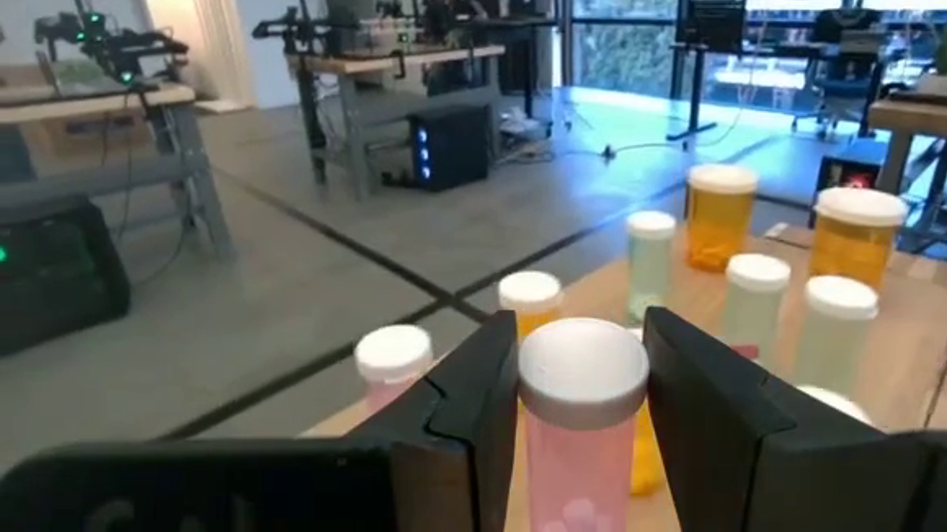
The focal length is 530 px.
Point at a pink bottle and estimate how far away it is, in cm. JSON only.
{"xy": [578, 418], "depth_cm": 9.8}
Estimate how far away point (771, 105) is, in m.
4.285
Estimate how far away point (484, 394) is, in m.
0.071
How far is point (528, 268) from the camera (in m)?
2.383
